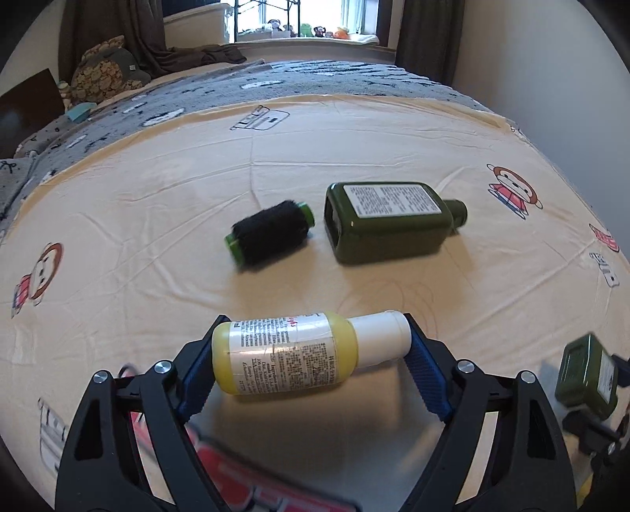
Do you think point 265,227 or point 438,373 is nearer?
point 438,373

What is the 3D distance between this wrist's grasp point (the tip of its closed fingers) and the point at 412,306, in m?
0.056

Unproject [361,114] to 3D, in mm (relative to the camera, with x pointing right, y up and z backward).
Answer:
(70, 212, -320)

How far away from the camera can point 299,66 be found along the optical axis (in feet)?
2.327

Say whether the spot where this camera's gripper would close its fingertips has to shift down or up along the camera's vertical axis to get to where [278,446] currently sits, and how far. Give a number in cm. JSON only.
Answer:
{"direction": "down", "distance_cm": 5.2}

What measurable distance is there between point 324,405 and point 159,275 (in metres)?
0.131

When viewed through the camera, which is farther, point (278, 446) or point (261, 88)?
point (261, 88)

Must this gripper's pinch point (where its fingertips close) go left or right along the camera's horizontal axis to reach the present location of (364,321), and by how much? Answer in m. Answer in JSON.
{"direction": "right", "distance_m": 0.021}

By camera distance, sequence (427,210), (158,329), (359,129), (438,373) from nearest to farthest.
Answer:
(438,373), (158,329), (427,210), (359,129)

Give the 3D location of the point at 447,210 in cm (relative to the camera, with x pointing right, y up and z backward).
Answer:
(8.7, 2.9, -14.2)

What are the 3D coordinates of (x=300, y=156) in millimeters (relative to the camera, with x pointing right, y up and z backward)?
(-15, 96, -228)

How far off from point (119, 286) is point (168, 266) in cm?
4.6

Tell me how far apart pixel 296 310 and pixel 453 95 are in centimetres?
70.7

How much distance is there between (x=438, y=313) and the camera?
0.416 ft

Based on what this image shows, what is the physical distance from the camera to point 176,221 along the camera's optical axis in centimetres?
17.2

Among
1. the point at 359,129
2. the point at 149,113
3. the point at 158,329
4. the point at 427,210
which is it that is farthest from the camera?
the point at 149,113

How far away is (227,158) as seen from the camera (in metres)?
0.229

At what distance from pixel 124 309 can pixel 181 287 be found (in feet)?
0.158

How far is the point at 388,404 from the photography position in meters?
0.097

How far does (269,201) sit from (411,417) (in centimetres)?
17.2

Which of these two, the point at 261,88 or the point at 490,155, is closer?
the point at 490,155

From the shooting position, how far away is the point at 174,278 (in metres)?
0.139

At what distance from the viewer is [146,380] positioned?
0.191 ft

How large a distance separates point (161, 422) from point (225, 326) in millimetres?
49

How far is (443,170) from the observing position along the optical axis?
0.750 feet

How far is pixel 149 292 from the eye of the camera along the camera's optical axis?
0.430 feet

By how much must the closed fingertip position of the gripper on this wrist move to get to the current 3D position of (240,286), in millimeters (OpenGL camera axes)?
(-43, 16, -6)
